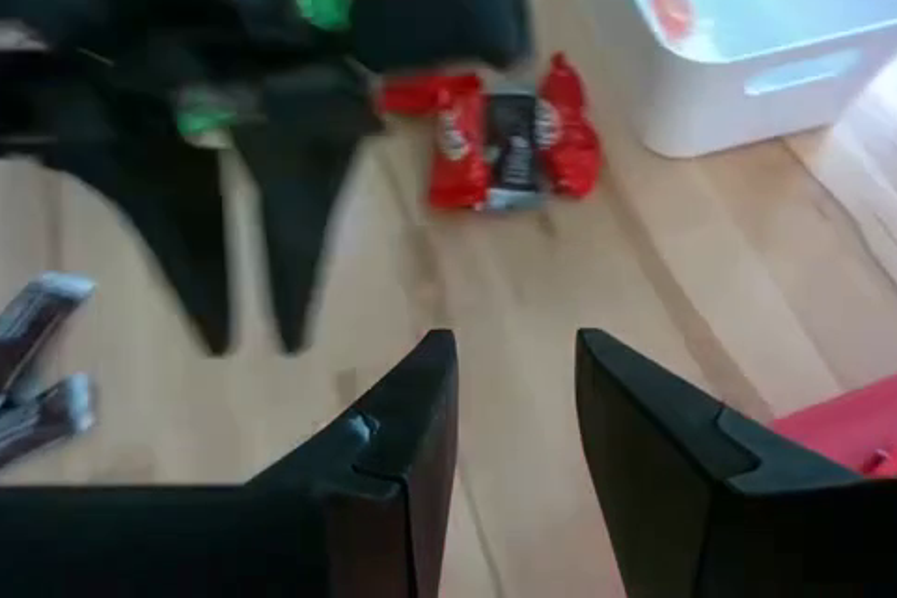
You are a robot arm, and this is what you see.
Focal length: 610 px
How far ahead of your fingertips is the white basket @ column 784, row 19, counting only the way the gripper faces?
approximately 30.2 centimeters
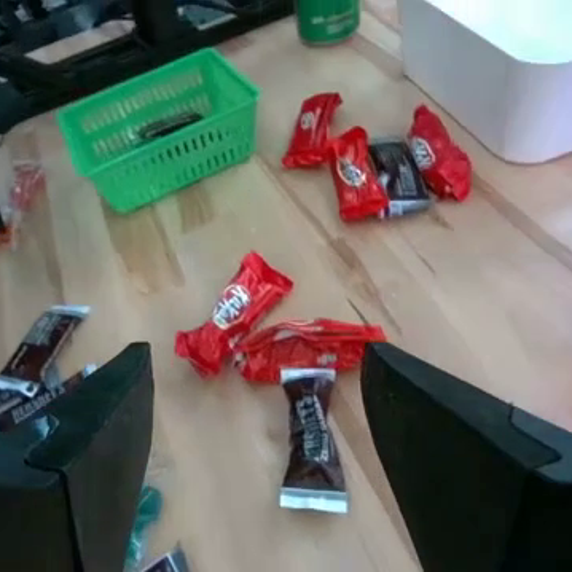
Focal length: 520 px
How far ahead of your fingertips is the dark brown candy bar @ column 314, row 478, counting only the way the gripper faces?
approximately 10.2 centimeters
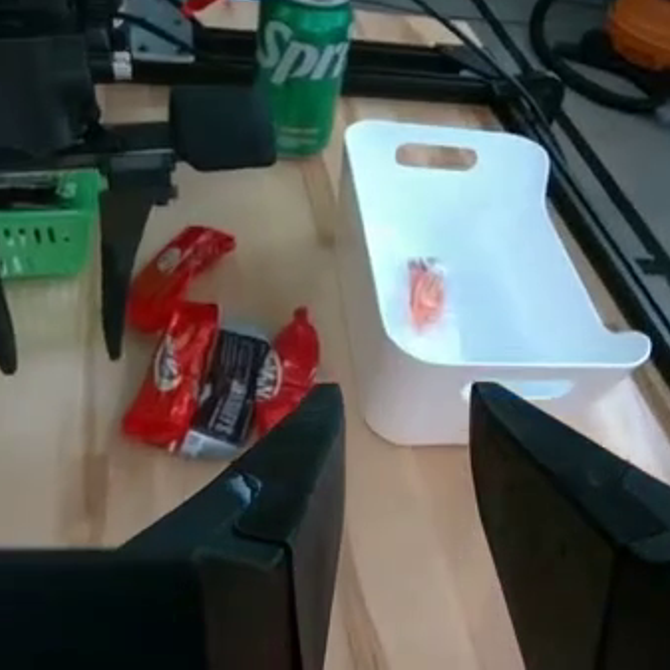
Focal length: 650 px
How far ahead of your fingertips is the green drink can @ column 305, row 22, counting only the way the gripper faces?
approximately 36.0 centimeters
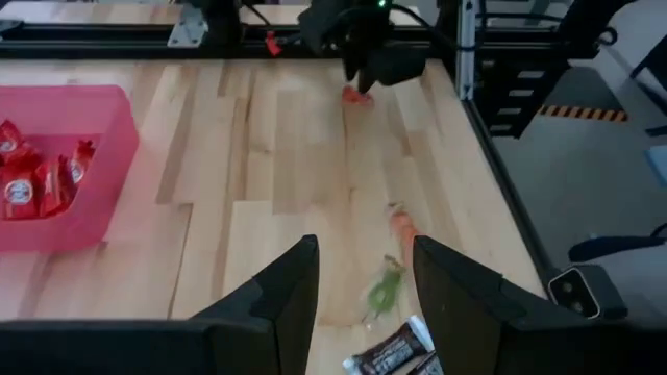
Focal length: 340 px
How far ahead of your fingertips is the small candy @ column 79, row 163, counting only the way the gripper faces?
approximately 26.4 centimeters
